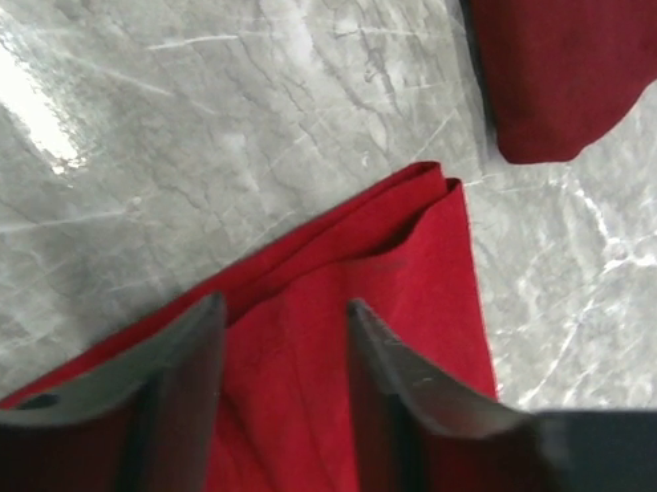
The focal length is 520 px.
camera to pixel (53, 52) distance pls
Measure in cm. 14.4
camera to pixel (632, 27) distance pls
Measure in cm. 26.6
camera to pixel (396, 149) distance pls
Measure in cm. 22.1
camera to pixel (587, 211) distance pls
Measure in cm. 31.1
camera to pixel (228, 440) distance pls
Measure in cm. 19.3
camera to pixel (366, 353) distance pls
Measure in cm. 10.2
